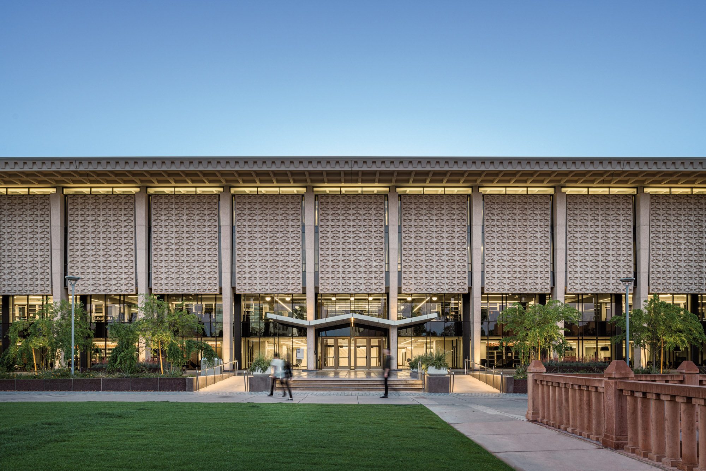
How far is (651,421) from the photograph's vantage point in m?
9.14

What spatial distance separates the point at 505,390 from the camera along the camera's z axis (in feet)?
88.8

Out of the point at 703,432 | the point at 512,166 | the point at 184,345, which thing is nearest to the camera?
the point at 703,432

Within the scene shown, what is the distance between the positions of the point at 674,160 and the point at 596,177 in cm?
481

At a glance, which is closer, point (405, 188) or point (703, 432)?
point (703, 432)

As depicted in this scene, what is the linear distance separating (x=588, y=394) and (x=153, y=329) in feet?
77.7

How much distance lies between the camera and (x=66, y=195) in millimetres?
39656

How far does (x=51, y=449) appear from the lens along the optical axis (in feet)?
29.9

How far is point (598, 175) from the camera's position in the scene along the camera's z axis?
122ft

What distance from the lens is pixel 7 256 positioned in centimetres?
3928

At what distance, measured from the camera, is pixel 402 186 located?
39.5m

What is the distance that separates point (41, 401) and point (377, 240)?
24.6 m

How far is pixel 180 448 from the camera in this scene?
30.6ft

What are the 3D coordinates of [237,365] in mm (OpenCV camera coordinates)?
(-8141, 9147, 38406)

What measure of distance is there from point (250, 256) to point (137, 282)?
27.0 feet

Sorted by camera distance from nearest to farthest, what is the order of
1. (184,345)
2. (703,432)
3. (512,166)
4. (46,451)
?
(703,432), (46,451), (184,345), (512,166)

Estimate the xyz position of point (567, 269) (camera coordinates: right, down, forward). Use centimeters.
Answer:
(1555, 244, 3962)

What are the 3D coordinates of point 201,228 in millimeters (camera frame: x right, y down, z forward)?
(-10963, -485, 39438)

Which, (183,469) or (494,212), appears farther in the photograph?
(494,212)

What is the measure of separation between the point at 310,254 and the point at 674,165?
25.2 meters

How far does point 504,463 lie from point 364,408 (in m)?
9.07

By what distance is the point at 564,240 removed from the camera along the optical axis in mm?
39469
